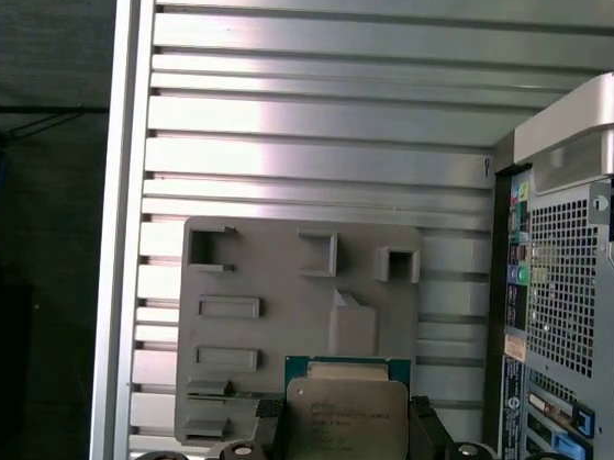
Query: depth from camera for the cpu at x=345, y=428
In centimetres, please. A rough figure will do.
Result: approx. 15 centimetres
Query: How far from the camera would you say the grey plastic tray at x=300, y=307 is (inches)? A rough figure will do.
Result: approx. 16 inches
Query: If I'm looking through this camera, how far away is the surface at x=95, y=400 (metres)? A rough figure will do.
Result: approx. 0.41 metres
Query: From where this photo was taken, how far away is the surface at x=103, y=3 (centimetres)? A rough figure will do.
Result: approx. 133 centimetres
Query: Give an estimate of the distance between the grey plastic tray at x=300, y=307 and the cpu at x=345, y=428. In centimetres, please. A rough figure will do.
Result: approx. 25 centimetres
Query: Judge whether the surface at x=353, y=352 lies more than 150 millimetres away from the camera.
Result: yep
